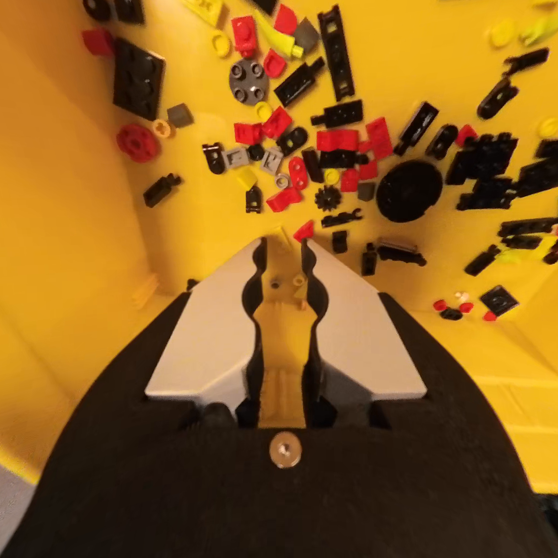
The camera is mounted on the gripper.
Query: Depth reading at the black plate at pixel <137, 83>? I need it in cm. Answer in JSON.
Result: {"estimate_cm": 10.7}
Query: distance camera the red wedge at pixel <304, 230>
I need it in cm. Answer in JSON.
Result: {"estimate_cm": 14.9}
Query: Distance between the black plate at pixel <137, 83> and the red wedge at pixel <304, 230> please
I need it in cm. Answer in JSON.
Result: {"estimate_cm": 9.8}
